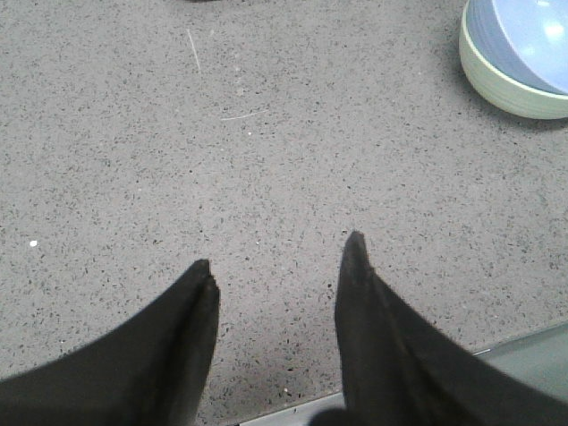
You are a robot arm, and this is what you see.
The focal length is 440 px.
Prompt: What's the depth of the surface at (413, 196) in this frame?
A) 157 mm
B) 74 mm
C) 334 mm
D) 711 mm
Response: C)

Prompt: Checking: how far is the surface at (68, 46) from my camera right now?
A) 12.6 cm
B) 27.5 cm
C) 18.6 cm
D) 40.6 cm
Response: D)

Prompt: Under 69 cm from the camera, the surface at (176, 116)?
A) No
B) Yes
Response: B)

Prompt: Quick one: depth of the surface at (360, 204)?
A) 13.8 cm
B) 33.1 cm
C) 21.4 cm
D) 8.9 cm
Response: B)

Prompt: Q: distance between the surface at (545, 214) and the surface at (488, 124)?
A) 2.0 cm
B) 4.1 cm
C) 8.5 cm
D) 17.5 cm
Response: C)

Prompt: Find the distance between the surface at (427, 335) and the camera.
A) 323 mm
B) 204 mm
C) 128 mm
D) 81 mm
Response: D)

